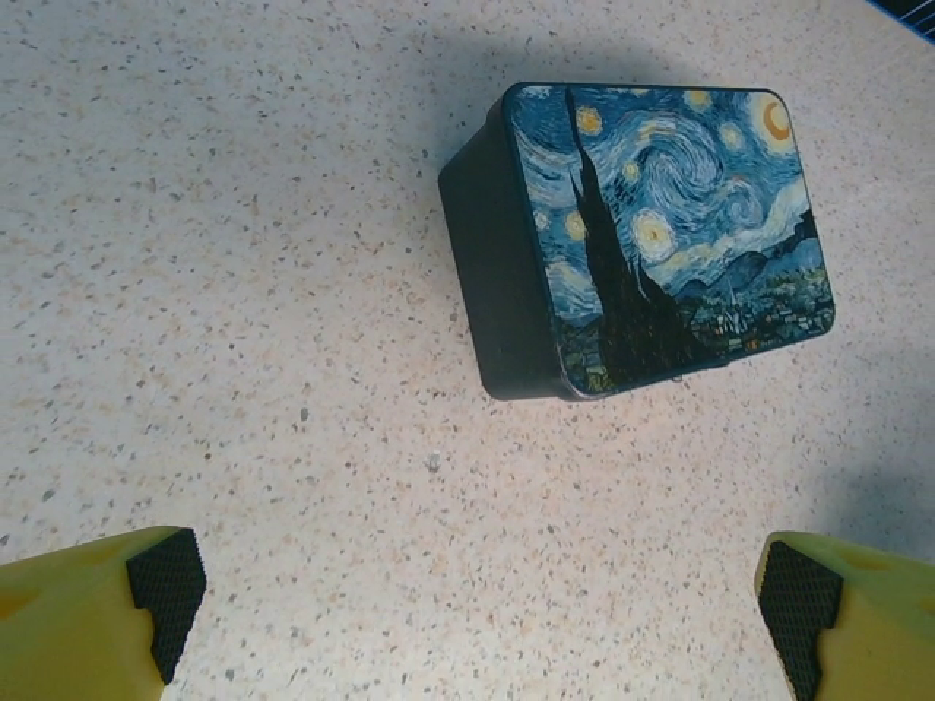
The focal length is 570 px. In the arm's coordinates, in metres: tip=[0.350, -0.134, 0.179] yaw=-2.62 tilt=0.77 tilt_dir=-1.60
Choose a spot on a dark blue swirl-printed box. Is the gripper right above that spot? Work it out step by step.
Dark blue swirl-printed box: pixel (634, 237)
Where the gripper would land: (301, 487)
Offset right in the picture ≈ 0.118 m
Offset up in the picture ≈ 0.104 m
Picture right, in the arm's axes = (cos(yaw), sin(yaw)) = (cos(-2.62), sin(-2.62)) = (-0.867, -0.498)
Picture up, in the arm's axes = (-sin(yaw), cos(yaw)) = (0.498, -0.867)
Move = offset right * picture right + offset up * picture up = 0.118 * (-0.867, -0.498) + 0.104 * (0.498, -0.867) = (-0.051, -0.149) m
Target = tip + move = (0.350, -0.134) + (-0.051, -0.149) = (0.299, -0.283) m
Length of the move = sqrt((-0.051)^2 + (-0.149)^2) = 0.157 m
Lined up (within 0.02 m)? 0.157 >= 0.02, so no
